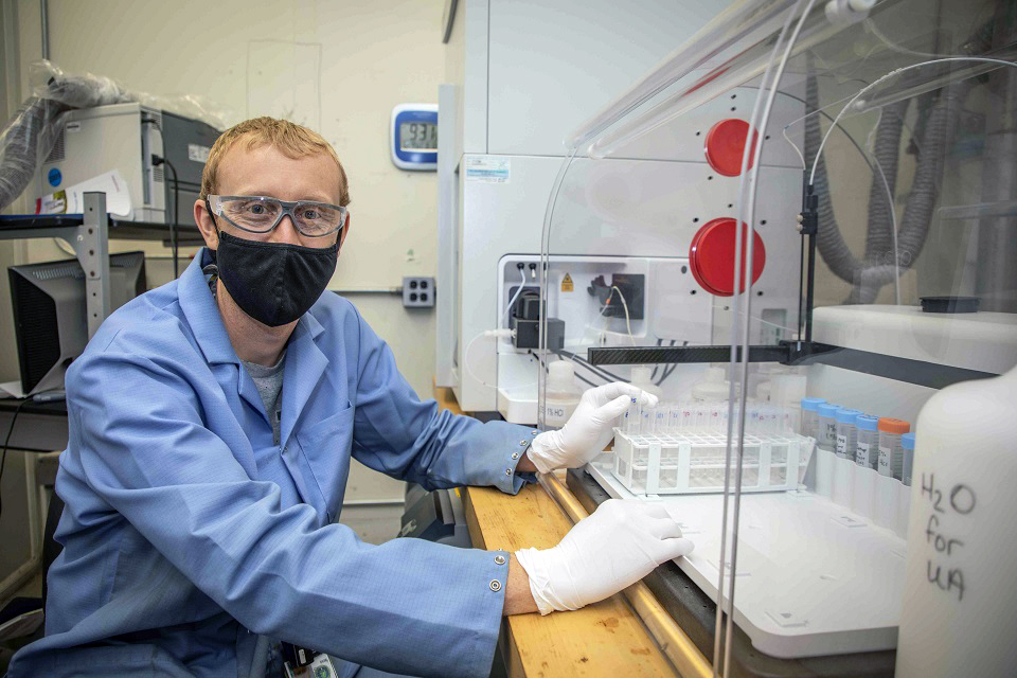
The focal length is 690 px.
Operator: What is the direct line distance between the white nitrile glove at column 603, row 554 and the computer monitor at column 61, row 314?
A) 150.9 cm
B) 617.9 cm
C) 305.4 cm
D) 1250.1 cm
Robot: A
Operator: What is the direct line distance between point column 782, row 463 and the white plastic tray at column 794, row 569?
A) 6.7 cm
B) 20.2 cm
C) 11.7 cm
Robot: B
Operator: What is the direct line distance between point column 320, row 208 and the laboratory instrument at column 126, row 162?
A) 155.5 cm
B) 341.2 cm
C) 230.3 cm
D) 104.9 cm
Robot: D
